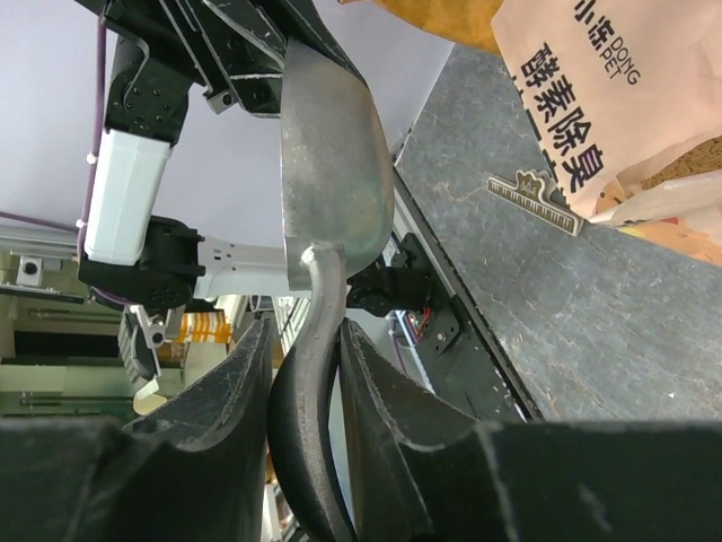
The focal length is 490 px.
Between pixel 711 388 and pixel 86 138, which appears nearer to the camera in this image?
pixel 711 388

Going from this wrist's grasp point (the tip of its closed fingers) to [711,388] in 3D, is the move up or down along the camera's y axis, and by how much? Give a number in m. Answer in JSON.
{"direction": "down", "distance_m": 0.074}

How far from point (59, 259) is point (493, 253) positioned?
0.762 metres

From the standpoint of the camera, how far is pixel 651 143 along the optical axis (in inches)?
9.91

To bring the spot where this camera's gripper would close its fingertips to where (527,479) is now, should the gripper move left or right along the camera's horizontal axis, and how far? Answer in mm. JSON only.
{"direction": "right", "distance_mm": 28}

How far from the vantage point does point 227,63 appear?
0.256 m

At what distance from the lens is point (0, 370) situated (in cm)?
415.3

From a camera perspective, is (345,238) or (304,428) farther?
(345,238)

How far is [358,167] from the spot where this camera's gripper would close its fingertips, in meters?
0.057

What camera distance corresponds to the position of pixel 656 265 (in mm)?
449

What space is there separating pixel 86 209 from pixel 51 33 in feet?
1.156

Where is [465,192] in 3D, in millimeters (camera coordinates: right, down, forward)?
(141, -108, 684)

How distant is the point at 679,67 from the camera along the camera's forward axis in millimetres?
248

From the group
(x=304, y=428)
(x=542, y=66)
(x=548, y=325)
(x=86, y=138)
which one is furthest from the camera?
(x=86, y=138)

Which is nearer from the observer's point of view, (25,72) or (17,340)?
(25,72)

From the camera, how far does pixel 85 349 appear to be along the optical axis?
15.095 ft

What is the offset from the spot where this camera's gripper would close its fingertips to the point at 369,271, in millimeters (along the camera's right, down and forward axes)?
(27, -17, 515)

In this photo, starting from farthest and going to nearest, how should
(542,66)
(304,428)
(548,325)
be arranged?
(548,325) > (542,66) > (304,428)

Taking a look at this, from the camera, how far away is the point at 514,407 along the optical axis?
22.38 inches

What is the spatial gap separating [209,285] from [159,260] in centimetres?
6.5

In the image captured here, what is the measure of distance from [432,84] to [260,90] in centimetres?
58.6

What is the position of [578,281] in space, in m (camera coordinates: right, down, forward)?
(0.219, 0.011, 0.515)

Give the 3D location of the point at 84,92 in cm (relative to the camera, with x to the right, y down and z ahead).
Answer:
(-41.5, -26.9, 68.7)

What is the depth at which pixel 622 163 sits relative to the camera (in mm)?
266

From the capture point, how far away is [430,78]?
0.786 meters

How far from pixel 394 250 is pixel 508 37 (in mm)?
487

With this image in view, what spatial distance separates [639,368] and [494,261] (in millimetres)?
212
